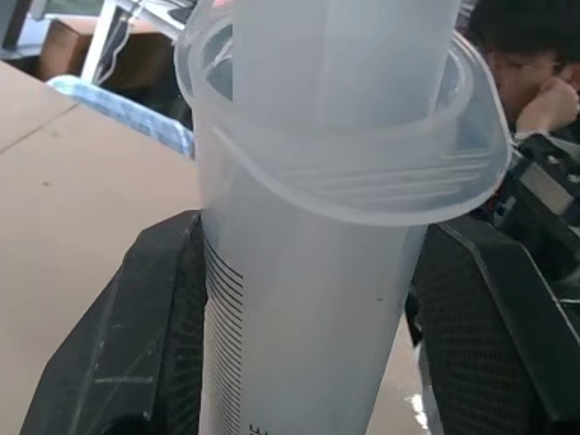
Give the depth of the person seen at <544, 43> relative to the camera. (in mm)

858 mm

What's the camera depth reading for point <15, 209> in mm?

378 mm

What's the camera's distance to point <240, 44> in mm?

74 mm

Any idea how far point <240, 44> is from the person seen at <544, 43> in mm?

895 mm

